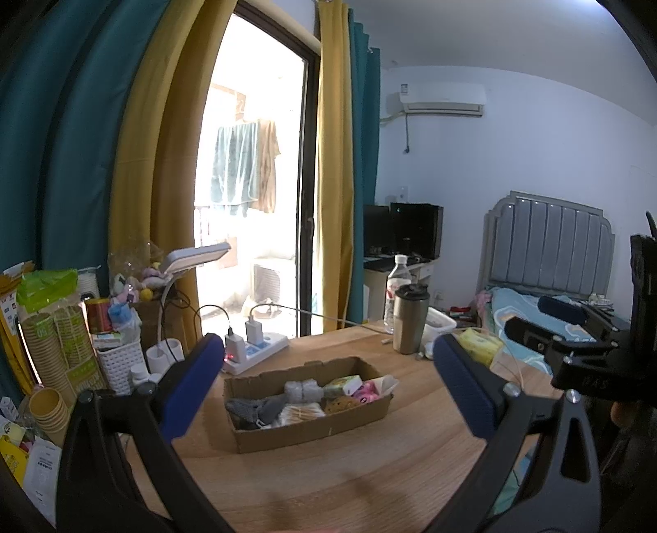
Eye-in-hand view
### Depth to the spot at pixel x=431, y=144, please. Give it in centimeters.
203 centimeters

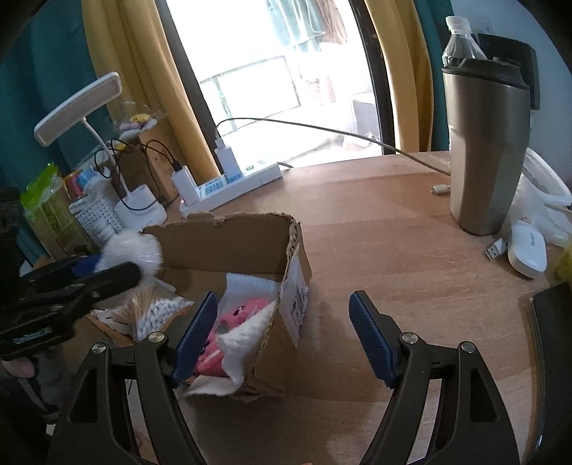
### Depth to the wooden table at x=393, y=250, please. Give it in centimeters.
19 centimeters

